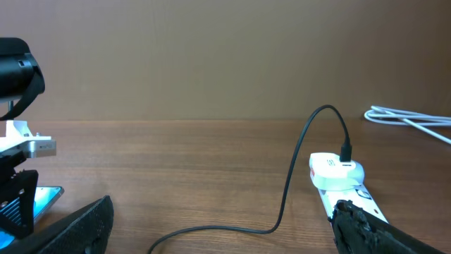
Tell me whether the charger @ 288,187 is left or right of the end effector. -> For the charger @ 288,187, it's right.
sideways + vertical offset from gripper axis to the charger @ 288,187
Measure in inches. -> Shift 3.8 inches right and 6.1 inches down.
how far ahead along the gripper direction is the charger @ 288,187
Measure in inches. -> About 8.1 inches, forward only.
